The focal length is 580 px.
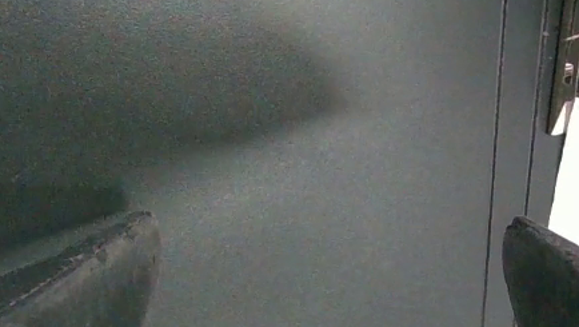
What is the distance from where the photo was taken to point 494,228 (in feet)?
0.755

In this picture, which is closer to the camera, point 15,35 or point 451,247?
point 15,35

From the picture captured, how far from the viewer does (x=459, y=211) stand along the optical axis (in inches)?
8.57

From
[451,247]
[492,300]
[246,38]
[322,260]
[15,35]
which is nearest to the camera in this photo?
[15,35]

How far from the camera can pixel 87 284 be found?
110 millimetres

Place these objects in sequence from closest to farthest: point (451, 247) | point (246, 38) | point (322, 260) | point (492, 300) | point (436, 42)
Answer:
point (246, 38), point (436, 42), point (322, 260), point (451, 247), point (492, 300)

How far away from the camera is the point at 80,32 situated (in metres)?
0.139

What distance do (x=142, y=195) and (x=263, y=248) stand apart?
0.148 feet

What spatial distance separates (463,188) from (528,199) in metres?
0.039

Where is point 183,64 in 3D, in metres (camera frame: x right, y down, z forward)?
(-0.027, -0.025, 0.151)

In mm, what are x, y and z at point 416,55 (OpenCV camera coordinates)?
(40, -34, 178)

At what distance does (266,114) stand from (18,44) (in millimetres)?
65

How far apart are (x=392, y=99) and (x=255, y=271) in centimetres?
7.2

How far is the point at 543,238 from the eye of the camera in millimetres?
119

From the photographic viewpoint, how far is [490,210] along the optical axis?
0.737ft

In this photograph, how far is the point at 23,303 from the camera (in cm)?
9.0

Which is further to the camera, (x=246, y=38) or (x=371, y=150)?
(x=371, y=150)

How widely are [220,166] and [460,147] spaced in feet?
0.290

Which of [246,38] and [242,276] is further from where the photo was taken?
[242,276]

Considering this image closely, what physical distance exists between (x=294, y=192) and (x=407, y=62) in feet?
0.178

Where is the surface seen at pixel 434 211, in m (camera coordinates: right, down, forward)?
(0.054, 0.018, 0.212)

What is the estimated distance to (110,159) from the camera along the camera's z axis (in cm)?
15.5

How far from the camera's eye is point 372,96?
0.586ft
